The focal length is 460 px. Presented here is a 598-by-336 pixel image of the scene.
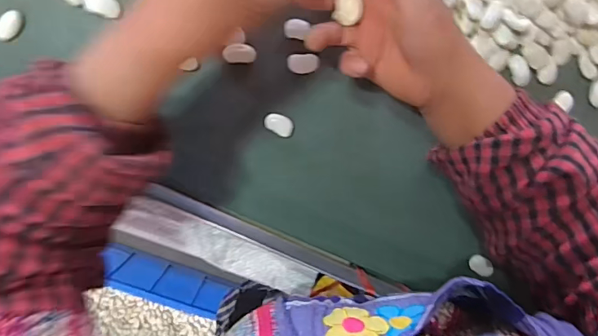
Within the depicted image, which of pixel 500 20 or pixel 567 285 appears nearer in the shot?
pixel 567 285

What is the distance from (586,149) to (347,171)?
0.609 ft

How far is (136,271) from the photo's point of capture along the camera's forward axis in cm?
115.3

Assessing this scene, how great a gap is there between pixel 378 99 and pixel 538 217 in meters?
0.158

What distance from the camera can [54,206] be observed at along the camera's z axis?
0.840ft

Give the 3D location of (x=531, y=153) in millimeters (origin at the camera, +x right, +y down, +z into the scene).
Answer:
(158, -10, 307)

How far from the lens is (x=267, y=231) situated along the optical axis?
39.7 centimetres

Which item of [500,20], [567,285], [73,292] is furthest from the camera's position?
[500,20]

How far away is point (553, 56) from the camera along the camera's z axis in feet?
1.281

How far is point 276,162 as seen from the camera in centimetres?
40.0

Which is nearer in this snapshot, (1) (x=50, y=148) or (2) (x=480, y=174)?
(1) (x=50, y=148)

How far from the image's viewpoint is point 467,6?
1.227 ft

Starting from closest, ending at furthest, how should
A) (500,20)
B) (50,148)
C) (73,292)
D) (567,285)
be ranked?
(50,148), (73,292), (567,285), (500,20)

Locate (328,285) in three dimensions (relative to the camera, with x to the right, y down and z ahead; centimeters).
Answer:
(2.6, 10.0, 39.4)

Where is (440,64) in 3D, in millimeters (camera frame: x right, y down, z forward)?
(99, -72, 319)

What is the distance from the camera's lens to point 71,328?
0.258 meters

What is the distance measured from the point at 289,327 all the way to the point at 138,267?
97.2 centimetres

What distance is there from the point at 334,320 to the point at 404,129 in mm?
184

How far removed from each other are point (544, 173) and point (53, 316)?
31.0 centimetres

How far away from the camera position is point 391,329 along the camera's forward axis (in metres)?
0.292

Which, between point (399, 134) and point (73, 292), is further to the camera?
point (399, 134)

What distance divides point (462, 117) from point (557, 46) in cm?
14.1

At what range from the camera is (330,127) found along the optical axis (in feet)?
1.318
